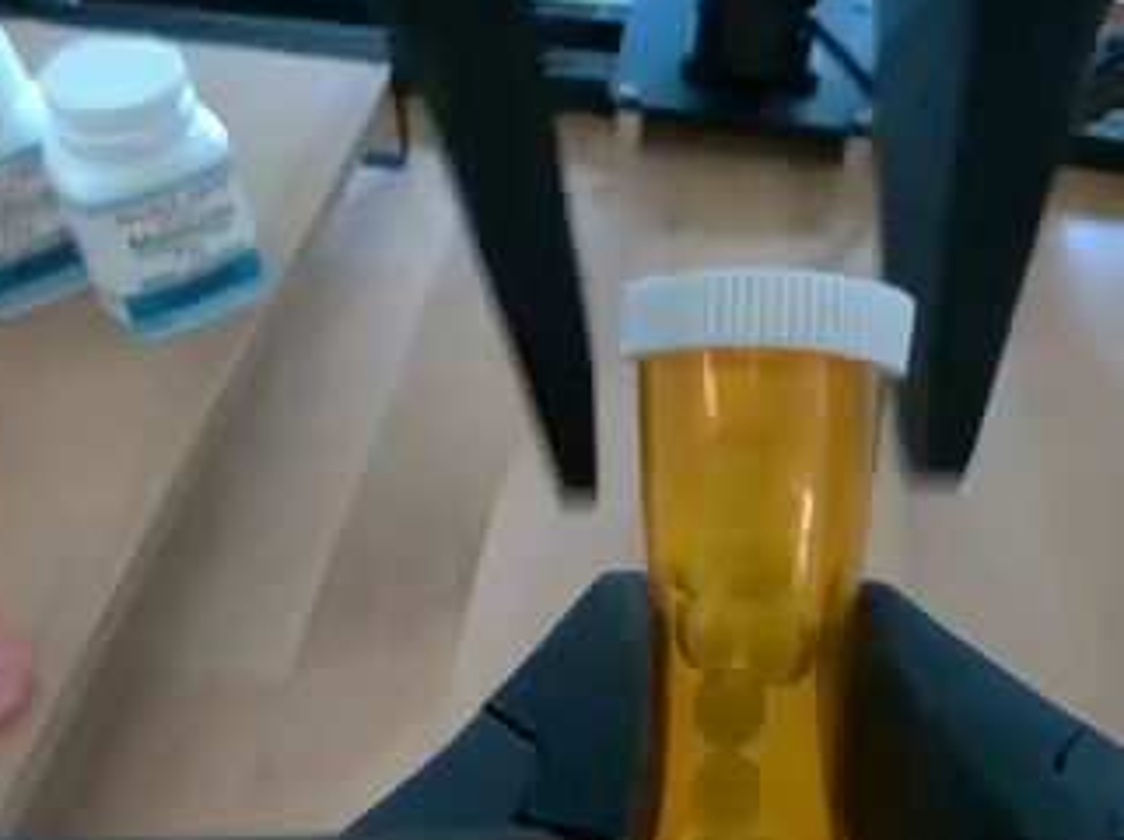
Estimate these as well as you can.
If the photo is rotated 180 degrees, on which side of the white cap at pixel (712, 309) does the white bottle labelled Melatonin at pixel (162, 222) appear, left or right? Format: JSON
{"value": "right"}
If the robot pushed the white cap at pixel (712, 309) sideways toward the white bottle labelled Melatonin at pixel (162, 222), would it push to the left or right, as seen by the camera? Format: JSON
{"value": "left"}
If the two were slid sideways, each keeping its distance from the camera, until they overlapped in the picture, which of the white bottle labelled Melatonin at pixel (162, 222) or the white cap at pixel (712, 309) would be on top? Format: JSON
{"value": "the white cap"}
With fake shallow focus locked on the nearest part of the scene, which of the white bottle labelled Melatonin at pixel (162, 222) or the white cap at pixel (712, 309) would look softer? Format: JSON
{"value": "the white bottle labelled Melatonin"}
